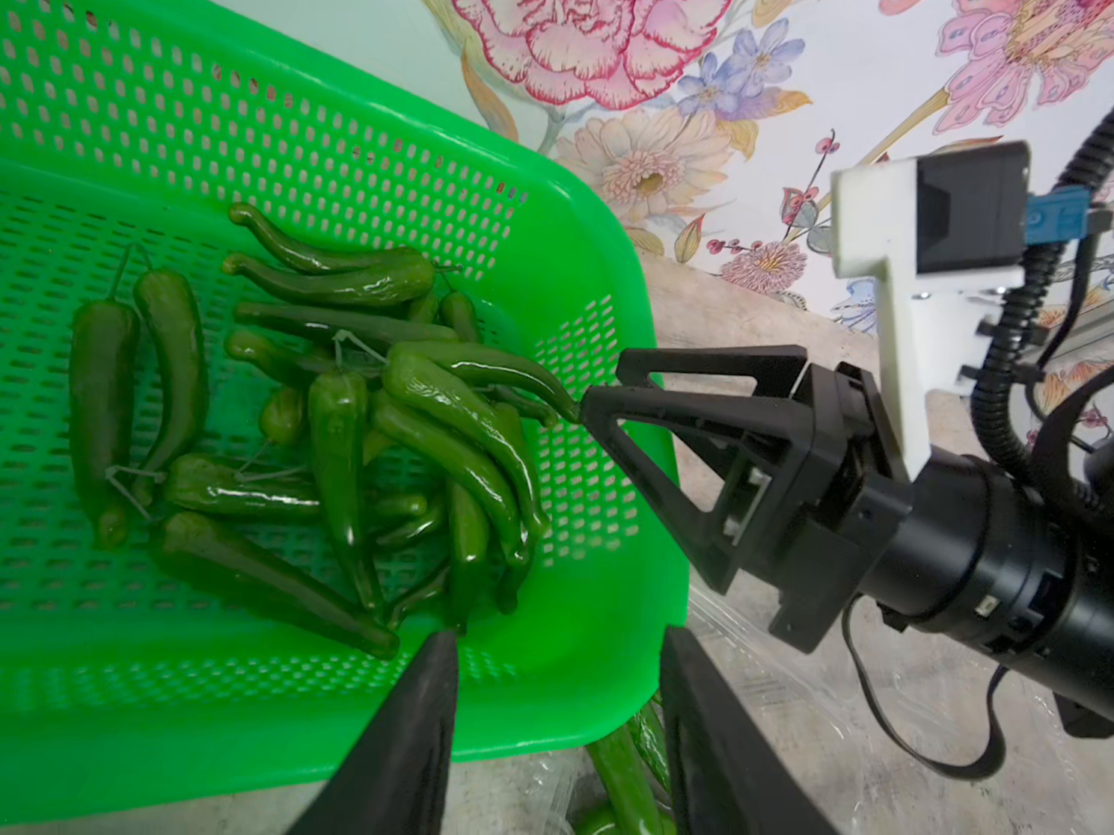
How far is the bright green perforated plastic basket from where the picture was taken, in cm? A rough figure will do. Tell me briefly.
Depth: 23cm.

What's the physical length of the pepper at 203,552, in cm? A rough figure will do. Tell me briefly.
Probably 10cm.

